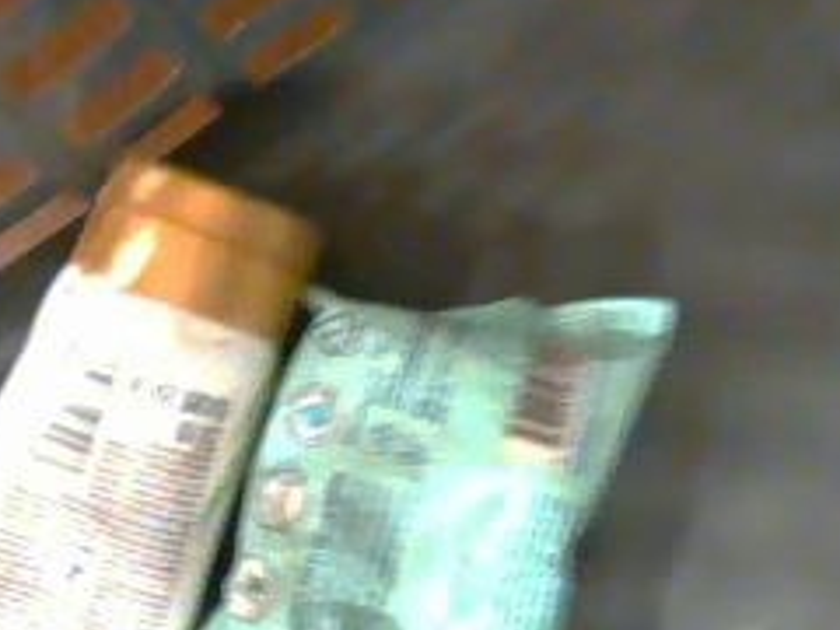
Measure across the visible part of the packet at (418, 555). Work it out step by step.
True size ≈ 6.8 cm
Endpoints: (245, 504), (564, 598)
Size in the image = √((564 − 245)² + (598 − 504)²) = 333 px
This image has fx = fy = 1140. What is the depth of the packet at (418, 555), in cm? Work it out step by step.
Depth = focal length × true size ÷ size in the image = 1140 × 6.8 ÷ 333 = 23.3 cm
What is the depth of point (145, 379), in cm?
22.6
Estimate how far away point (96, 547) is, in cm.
22.7
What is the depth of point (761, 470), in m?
0.27
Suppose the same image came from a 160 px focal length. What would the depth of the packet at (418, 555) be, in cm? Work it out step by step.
Depth = focal length × true size ÷ size in the image = 160 × 6.8 ÷ 333 = 3.3 cm
